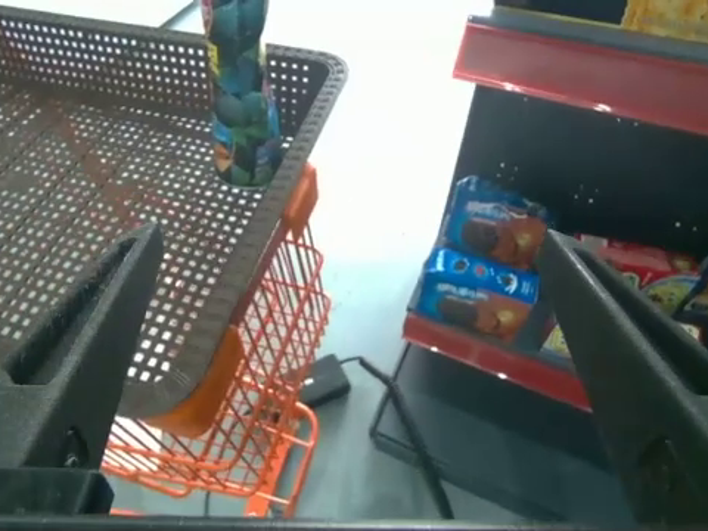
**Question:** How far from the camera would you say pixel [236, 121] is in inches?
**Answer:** 14.3 inches

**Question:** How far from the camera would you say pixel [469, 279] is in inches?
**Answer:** 24.1 inches

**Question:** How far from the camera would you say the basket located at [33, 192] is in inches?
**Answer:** 16.5 inches

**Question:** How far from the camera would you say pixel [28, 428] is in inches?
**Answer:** 2.6 inches

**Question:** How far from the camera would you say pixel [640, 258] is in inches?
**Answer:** 26.7 inches

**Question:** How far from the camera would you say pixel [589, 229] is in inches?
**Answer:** 28.8 inches

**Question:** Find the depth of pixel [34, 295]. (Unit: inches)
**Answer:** 13.7 inches

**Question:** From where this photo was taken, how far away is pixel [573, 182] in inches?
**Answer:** 28.0 inches

